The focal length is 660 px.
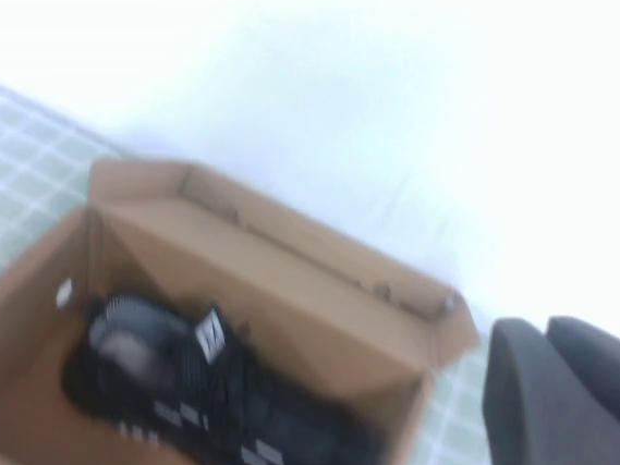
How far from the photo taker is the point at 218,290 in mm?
562

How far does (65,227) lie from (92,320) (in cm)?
8.0

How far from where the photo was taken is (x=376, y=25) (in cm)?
56.4

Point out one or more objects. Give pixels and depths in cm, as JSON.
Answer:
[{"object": "box", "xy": [307, 298], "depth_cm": 56.6}]

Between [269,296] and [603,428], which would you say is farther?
[269,296]

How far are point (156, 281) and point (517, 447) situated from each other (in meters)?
0.535

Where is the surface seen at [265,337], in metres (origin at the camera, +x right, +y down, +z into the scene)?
(-0.039, 0.091, 0.574)

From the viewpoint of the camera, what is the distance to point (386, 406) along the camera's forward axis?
56.2 centimetres

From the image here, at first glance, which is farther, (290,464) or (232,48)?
(232,48)

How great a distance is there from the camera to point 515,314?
0.692m

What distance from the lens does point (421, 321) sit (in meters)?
0.657

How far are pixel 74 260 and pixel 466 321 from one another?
0.344 metres

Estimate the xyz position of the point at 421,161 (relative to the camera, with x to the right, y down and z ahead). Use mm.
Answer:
(104, -66, 626)

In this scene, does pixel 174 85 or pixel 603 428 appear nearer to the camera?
pixel 603 428

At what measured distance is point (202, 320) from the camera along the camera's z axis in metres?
0.532

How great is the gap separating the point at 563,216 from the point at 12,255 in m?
0.547

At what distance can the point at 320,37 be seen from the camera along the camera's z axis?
1.945 ft

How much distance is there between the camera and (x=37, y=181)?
2.529ft
